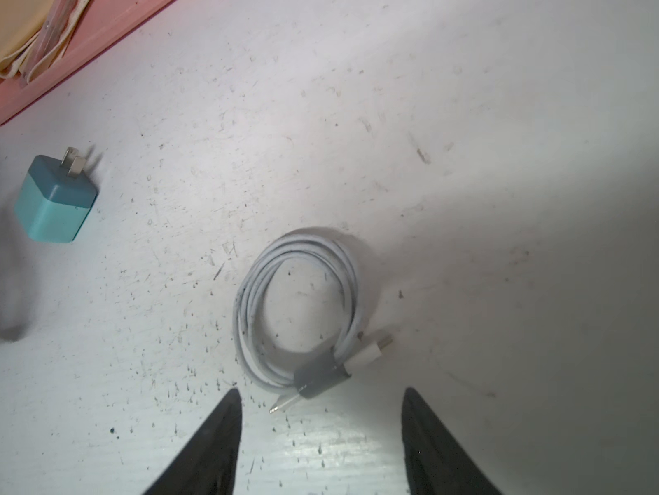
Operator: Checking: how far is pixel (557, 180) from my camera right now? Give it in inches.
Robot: Estimated at 4.3 inches.
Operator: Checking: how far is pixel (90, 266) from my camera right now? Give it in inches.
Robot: Estimated at 7.8 inches.
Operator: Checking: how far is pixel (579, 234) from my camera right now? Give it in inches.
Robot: Estimated at 4.1 inches.
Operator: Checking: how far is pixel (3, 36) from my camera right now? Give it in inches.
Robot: Estimated at 9.8 inches.
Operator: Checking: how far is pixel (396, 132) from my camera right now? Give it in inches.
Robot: Estimated at 5.2 inches.
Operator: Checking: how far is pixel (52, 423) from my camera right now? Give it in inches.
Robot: Estimated at 7.7 inches.
